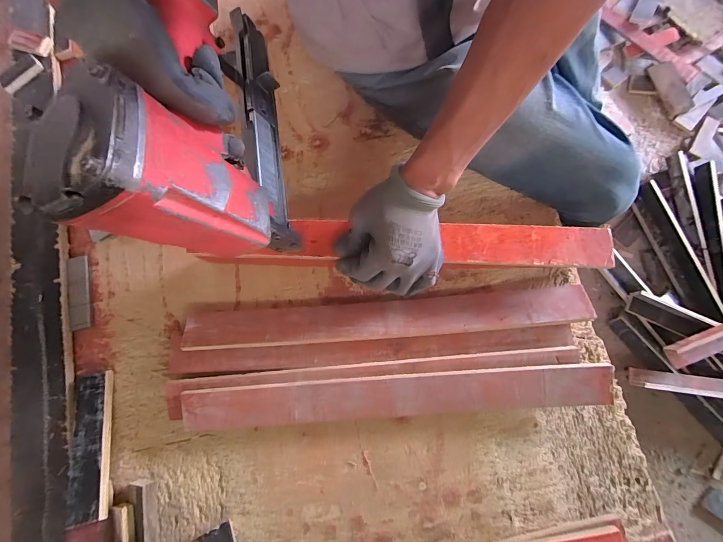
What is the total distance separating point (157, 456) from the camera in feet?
1.385

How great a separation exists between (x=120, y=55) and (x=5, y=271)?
46.6 centimetres

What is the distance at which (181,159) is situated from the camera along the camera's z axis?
20.7cm

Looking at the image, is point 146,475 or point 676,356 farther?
point 676,356

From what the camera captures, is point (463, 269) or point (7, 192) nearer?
point (463, 269)

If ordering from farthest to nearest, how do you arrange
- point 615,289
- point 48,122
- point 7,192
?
point 615,289 → point 7,192 → point 48,122

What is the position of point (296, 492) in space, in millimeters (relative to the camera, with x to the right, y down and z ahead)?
(-78, 269, 404)

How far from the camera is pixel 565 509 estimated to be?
1.308 feet

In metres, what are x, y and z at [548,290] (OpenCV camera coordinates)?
(0.246, 0.026, 0.436)

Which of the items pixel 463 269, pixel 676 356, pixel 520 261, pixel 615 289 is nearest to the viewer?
pixel 520 261

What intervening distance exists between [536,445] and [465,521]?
12.5 centimetres

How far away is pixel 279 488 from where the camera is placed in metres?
0.406

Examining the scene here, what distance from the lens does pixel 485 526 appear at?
393 millimetres

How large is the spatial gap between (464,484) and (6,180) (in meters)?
0.773

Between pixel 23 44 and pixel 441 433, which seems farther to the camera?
pixel 23 44

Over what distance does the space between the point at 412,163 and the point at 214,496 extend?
0.455 meters

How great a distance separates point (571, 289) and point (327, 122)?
0.416m

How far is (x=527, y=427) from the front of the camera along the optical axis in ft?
1.364

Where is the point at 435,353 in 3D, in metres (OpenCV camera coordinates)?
(0.093, 0.103, 0.417)

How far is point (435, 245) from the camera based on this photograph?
1.230 ft

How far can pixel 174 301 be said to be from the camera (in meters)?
0.458

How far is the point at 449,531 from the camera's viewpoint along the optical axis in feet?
1.280

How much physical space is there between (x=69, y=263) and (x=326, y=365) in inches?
15.53
